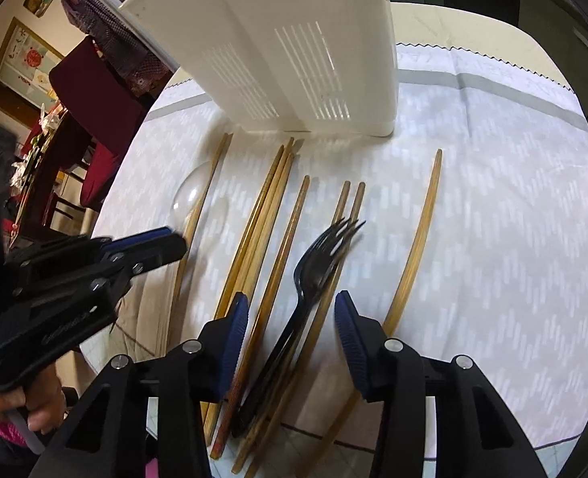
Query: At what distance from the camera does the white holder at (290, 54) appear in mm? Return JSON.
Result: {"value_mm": 105}
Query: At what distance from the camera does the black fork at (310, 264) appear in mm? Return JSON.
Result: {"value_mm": 145}
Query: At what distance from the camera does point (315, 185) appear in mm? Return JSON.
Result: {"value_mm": 166}
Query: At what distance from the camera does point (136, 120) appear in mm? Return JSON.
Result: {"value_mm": 981}
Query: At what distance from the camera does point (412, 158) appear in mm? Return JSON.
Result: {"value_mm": 146}
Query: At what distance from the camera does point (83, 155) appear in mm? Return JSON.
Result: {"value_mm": 1390}
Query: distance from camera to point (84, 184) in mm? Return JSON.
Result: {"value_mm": 984}
